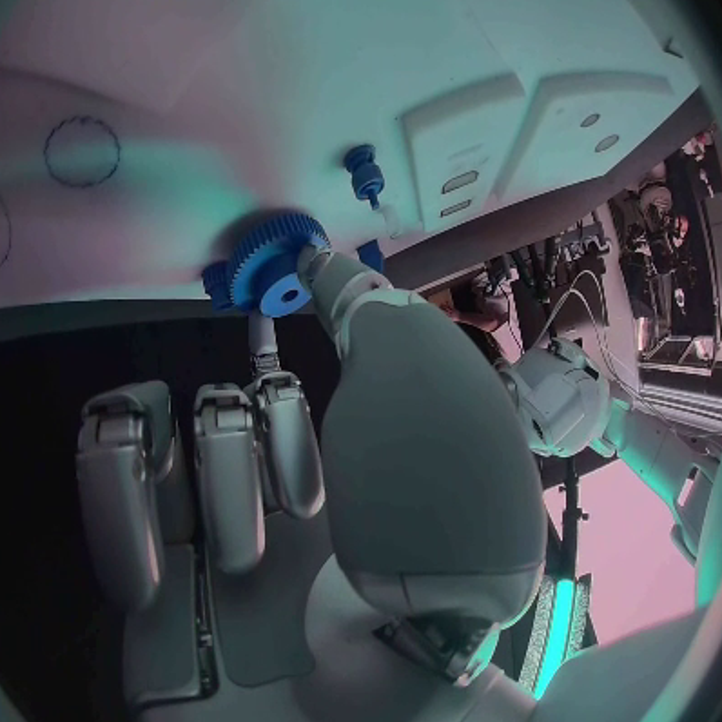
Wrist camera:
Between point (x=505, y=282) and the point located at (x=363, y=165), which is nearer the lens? The point located at (x=363, y=165) is closer to the camera.
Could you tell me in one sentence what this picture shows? A grey robotic hand holds a blue gear beside a pale surface with other blue parts on it, with more equipment in the background.
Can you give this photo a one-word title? Robotics
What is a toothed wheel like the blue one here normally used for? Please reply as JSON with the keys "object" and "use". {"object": "gear", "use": "transmitting rotation and torque between parts of a machine"}
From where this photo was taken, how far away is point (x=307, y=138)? About 0.074m from the camera.
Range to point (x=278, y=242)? 0.108m from the camera.
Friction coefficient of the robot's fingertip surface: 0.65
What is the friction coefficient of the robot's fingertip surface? The friction coefficient of the robot's fingertip surface is 0.65.
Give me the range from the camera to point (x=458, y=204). Somewhere near 0.157m.
